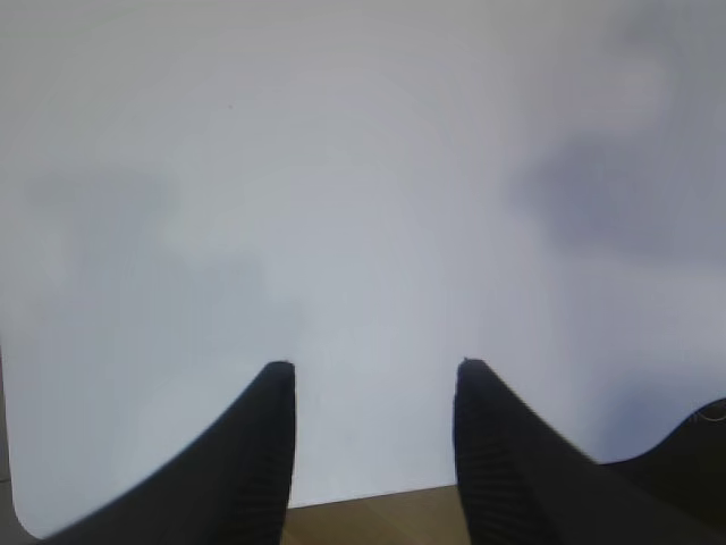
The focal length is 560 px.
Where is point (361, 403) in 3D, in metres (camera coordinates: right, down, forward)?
(-0.001, 0.091, 0.339)

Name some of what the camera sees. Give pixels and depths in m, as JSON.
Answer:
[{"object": "desk", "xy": [340, 203], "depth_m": 0.358}]

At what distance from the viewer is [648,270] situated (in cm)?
31.7

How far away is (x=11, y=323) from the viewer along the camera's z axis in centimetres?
39.0

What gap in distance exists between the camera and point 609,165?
328 mm

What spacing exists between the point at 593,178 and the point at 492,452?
27.5 cm

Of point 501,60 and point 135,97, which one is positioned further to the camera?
point 135,97

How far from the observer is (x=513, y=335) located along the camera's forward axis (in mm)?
326

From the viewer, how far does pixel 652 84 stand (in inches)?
12.97

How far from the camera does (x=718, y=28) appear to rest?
0.326 metres

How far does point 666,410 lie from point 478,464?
0.843 feet

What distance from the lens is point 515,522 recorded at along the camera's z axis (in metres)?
0.079

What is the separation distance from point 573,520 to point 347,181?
307 mm

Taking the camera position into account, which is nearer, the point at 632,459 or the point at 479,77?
the point at 632,459

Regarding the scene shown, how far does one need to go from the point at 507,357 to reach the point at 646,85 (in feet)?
0.585

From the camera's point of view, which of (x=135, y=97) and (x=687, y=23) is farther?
(x=135, y=97)

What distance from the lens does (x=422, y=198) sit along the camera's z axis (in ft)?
1.142

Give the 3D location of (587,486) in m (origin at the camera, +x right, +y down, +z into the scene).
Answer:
(0.029, 0.030, 0.073)
